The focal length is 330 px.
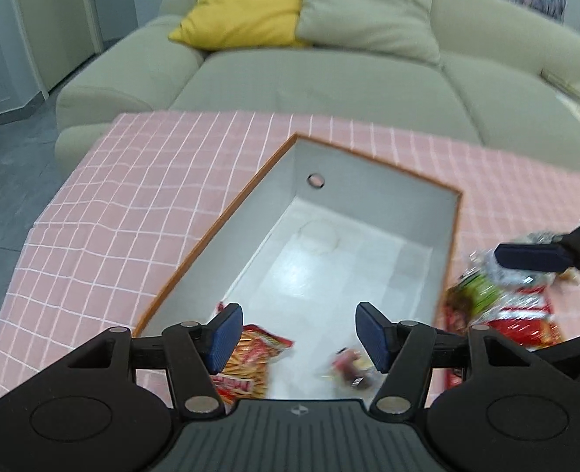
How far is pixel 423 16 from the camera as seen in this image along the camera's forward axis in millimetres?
810

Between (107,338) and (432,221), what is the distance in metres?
0.37

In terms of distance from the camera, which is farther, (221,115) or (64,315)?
(221,115)

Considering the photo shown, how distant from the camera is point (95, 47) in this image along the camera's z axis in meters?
2.08

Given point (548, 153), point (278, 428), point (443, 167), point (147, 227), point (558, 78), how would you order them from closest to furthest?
point (278, 428)
point (147, 227)
point (443, 167)
point (548, 153)
point (558, 78)

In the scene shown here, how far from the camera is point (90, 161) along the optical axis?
531mm

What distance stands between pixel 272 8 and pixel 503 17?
0.92 metres

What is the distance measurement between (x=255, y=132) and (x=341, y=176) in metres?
0.24

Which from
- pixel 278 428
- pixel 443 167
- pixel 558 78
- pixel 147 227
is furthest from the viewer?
pixel 558 78

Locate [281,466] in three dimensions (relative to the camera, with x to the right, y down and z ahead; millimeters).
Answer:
(-2, 37, 43)

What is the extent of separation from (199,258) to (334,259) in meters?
0.18

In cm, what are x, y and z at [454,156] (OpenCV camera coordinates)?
(30.6, -14.7, 54.2)

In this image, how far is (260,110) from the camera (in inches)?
24.87

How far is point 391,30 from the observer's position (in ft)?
2.51

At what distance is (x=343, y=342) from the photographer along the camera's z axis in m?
0.34

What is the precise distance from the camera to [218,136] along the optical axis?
0.56 metres

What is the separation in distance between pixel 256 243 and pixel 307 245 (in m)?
0.07

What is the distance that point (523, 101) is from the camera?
2.378 feet

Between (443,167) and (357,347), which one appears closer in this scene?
(357,347)

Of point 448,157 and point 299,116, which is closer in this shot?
point 448,157

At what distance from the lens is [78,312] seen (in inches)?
13.70

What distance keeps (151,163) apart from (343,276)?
375mm

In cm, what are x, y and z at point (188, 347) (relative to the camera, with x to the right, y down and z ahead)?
(-2.9, 3.2, 8.7)
